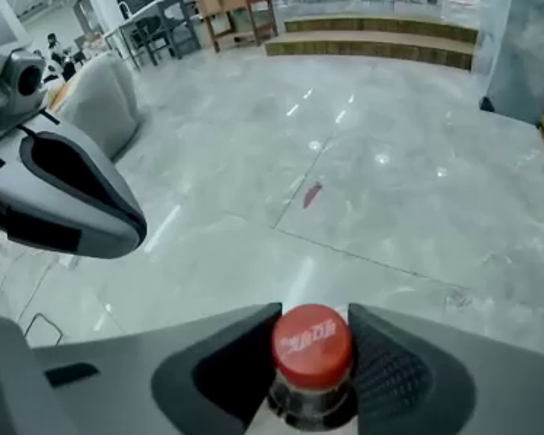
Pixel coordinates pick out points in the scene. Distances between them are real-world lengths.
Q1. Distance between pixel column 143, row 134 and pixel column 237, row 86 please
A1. about 61.1 cm

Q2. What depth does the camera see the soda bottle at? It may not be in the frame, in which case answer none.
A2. about 8.3 cm

